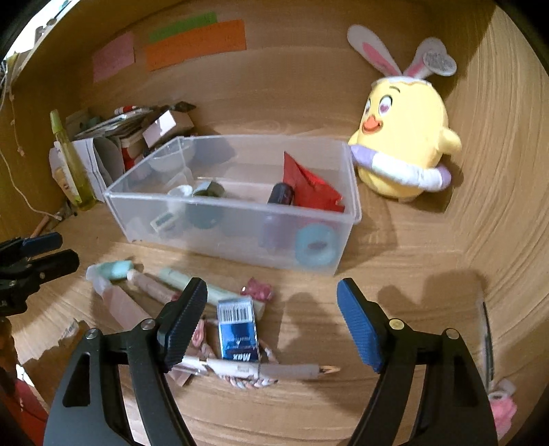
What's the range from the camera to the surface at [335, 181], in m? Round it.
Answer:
around 0.29 m
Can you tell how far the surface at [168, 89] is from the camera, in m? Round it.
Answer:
around 0.32 m
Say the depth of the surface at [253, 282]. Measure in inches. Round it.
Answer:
around 7 in
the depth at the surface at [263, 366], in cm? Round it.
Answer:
around 12 cm
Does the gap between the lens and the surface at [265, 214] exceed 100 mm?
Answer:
yes
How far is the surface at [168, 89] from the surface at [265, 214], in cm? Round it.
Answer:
around 37 cm
